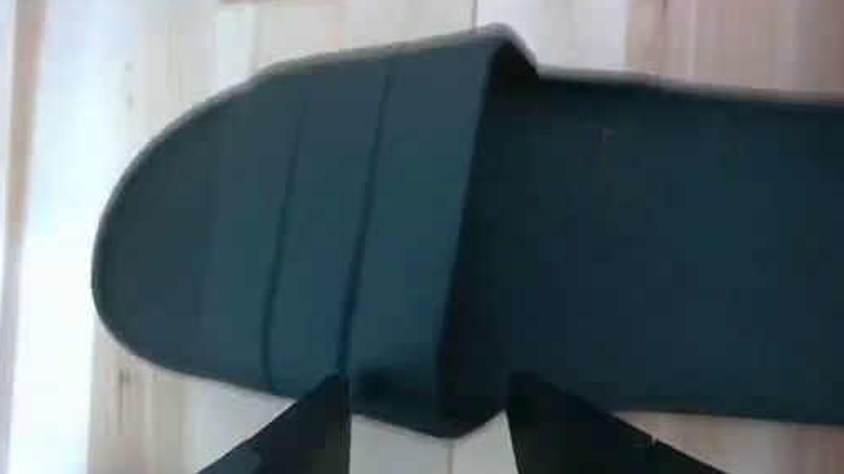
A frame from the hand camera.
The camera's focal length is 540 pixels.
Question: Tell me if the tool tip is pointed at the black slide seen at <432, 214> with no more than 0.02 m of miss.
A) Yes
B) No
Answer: B

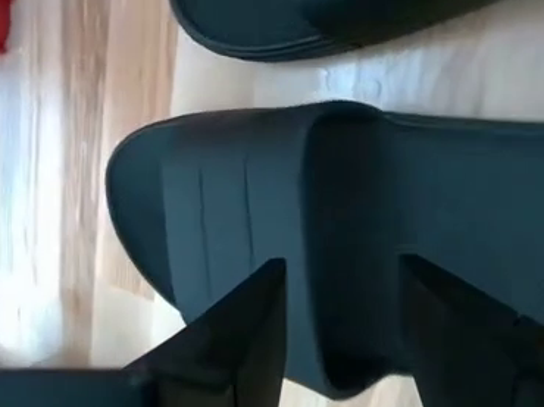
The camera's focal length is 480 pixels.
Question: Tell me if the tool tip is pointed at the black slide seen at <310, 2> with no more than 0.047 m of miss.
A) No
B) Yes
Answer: A

